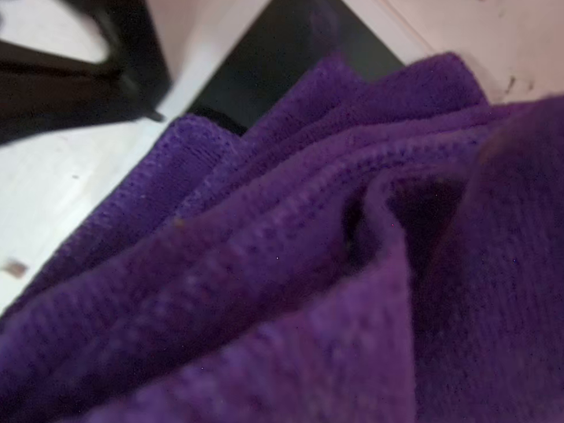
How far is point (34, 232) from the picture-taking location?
0.136 metres

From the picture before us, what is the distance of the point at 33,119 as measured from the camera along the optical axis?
3.42 inches

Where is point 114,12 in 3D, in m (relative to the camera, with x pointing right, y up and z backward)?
(-0.035, 0.039, -0.087)

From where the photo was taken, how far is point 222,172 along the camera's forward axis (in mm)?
113

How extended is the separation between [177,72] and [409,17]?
0.243ft

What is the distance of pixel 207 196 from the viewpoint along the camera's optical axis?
4.33 inches

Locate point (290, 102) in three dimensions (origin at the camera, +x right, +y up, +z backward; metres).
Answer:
(0.003, 0.030, -0.117)

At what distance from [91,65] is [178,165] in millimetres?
32

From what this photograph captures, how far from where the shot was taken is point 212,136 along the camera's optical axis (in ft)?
0.395

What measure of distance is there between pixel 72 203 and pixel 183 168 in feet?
0.144

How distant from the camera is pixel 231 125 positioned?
0.126 m

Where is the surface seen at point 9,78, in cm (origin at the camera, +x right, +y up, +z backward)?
(-5.5, 2.5, -8.6)

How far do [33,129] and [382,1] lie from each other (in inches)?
3.93

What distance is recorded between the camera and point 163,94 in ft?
0.403

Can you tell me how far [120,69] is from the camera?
0.106 metres

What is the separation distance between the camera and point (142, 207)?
0.383ft
